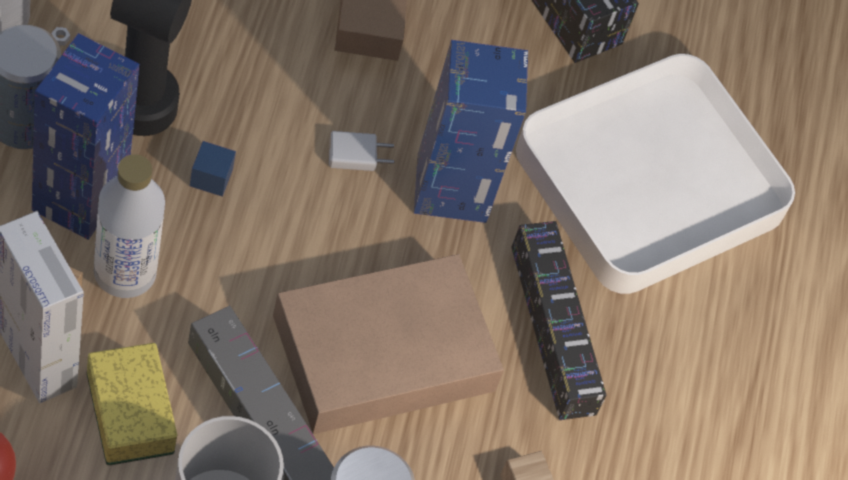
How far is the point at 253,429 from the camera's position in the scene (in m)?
1.99

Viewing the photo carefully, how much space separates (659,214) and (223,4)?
0.49 m

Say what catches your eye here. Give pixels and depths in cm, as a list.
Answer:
- box (386, 343): 211.2 cm

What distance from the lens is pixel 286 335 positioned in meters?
2.12

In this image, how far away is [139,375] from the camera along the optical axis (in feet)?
6.76

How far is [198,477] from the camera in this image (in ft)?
6.75

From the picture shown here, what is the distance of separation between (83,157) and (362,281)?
0.943ft

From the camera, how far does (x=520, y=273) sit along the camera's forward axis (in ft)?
7.28

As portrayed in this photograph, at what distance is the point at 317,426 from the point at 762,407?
43.7 cm

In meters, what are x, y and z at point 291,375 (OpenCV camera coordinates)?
(-0.124, 0.127, 2.131)

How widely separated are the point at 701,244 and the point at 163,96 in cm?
55.3

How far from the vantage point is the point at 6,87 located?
2.12 metres

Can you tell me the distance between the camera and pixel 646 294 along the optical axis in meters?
2.24

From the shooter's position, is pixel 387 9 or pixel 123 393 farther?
pixel 387 9

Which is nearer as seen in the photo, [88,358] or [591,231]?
[88,358]

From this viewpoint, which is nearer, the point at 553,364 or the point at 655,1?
the point at 553,364

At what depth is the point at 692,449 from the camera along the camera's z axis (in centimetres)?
215.9

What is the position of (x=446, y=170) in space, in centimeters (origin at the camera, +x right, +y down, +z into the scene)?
(2.1, -6.6, 217.3)
